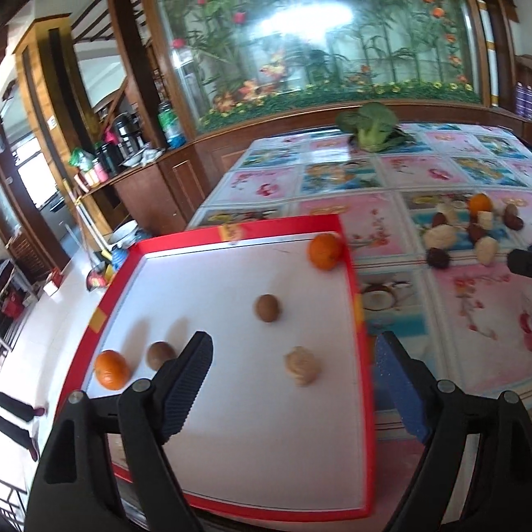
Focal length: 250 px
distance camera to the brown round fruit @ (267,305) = 0.195 metres
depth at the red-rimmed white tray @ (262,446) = 0.132 metres
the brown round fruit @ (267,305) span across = 0.022 metres
